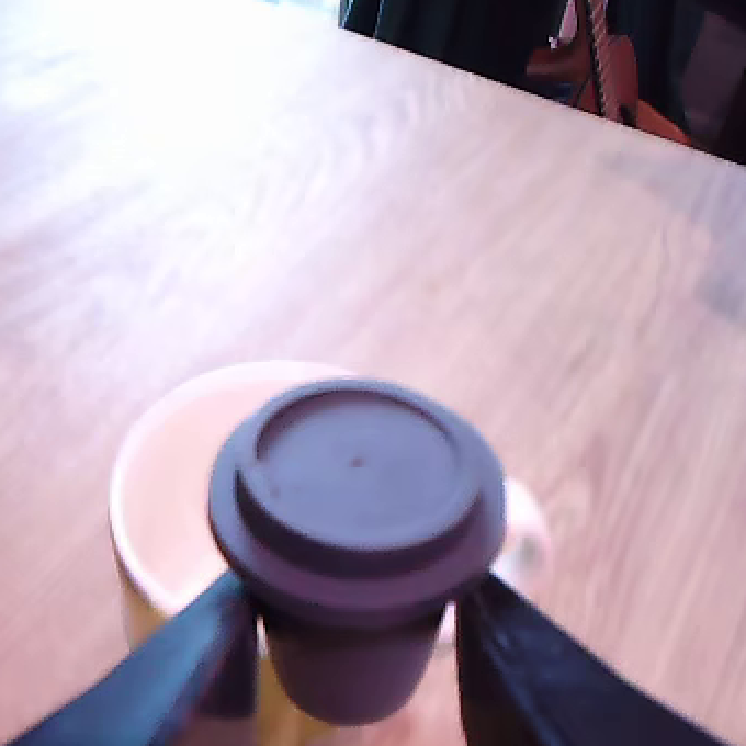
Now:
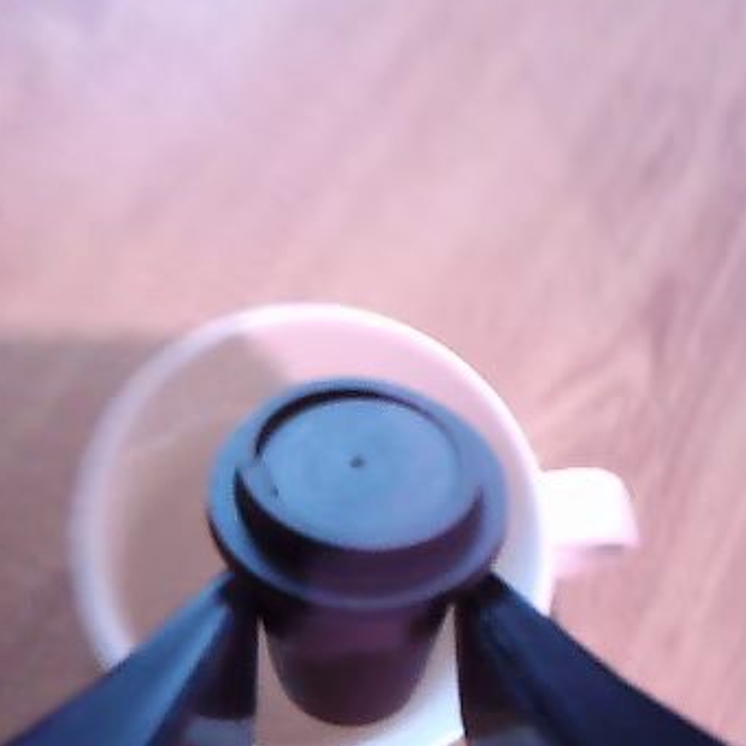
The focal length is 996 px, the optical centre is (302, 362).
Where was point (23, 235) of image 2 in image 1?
[79, 412]
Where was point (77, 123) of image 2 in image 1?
[125, 341]
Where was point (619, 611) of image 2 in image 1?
hidden
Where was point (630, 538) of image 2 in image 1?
[541, 535]
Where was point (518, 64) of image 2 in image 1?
[466, 298]
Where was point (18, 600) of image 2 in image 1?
[60, 666]
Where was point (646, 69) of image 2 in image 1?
[568, 299]
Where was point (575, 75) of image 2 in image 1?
[512, 304]
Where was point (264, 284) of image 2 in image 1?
hidden
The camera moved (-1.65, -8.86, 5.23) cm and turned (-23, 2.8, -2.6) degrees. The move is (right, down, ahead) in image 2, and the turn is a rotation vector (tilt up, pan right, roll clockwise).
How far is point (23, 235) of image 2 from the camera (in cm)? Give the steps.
Same point in image 1: (79, 412)
Lens distortion: small
With the camera's turn undone = (79, 412) rotated by (23, -2.8, 2.6) degrees = (17, -18)
Shift in y = -18 - 235 = -253 px
Pixels from centre = -18 - 362 = -380 px
Depth = (focal length * move down - pixels from centre * move ahead) / shift = (996 * (-8.86) - (-380) * 5.23) / (-253) = (-8824.56 - (-1987.4)) / (-253) = -6837.16 / (-253) = 27.0 cm
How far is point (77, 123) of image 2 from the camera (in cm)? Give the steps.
Same point in image 1: (125, 341)
Lens distortion: small
With the camera's turn undone = (125, 341) rotated by (23, -2.8, 2.6) degrees = (65, -99)
Shift in y = -99 - 123 = -222 px
Pixels from centre = -99 - 362 = -461 px
Depth = (focal length * move down - pixels from centre * move ahead) / shift = (996 * (-8.86) - (-461) * 5.23) / (-222) = (-8824.56 - (-2411.03)) / (-222) = -6413.53 / (-222) = 28.9 cm
